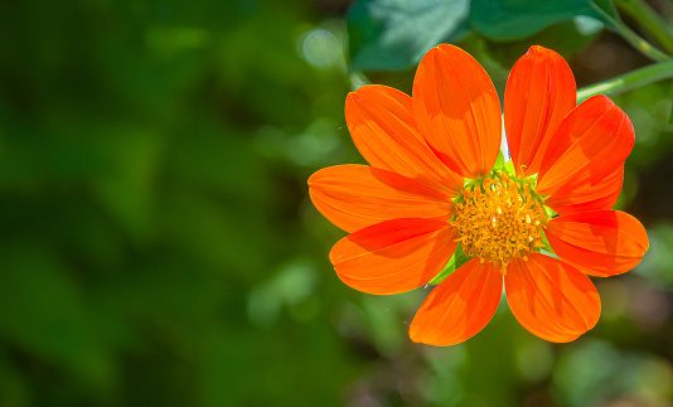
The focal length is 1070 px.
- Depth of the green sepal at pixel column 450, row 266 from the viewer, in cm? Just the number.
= 23.5
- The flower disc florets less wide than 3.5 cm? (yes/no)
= yes
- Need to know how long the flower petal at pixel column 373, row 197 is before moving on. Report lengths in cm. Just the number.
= 3.0
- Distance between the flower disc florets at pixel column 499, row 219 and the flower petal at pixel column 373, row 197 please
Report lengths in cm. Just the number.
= 3.3
